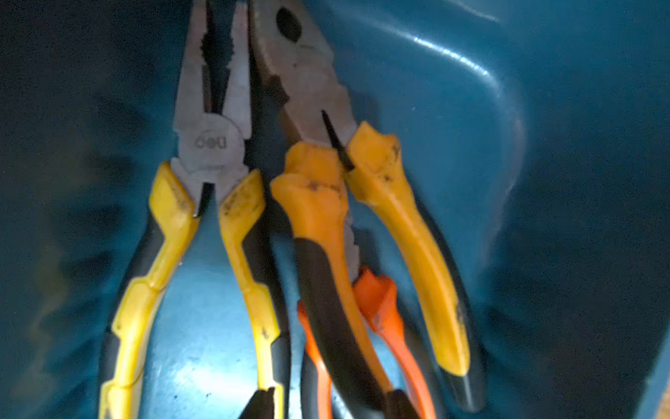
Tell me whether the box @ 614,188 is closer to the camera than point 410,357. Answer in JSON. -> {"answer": true}
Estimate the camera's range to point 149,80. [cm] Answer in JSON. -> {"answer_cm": 10.7}
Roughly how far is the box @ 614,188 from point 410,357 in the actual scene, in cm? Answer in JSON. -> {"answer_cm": 8.4}
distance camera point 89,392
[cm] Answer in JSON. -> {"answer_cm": 11.9}
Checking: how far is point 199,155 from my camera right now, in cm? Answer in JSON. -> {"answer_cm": 10.6}
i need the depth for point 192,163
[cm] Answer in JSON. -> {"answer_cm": 10.6}
